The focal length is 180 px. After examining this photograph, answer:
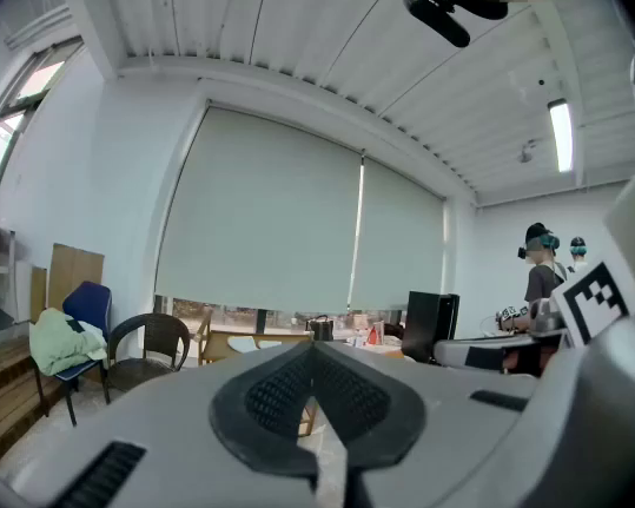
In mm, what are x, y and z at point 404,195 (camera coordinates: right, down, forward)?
(1199, -807, 2256)

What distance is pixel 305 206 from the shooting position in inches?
64.68

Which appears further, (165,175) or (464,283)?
(464,283)

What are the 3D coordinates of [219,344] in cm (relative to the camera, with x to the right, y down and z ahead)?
(-53.7, 50.6, 84.4)

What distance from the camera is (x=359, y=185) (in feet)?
6.318

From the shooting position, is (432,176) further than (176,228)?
Yes

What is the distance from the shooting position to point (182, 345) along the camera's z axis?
1063 millimetres

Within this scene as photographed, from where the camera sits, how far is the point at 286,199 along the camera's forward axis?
61.84 inches

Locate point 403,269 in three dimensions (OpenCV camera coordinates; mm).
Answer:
(1103, 196, 2167)

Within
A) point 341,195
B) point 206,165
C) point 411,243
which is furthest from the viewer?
point 411,243

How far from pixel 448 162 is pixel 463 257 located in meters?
1.568

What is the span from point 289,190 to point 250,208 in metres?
0.398

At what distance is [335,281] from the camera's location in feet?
5.687

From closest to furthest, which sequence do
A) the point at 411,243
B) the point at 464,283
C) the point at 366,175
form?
the point at 366,175
the point at 411,243
the point at 464,283

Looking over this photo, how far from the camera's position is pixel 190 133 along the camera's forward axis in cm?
116.9

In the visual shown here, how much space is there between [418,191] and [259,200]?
7.489 ft

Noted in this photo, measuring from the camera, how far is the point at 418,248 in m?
2.329

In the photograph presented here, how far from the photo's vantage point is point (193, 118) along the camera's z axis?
113.3 centimetres

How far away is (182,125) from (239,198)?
799mm

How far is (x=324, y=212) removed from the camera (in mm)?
1720

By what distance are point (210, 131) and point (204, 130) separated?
5.9 cm

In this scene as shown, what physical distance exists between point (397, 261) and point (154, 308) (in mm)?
2583

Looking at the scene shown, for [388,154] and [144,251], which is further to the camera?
[388,154]
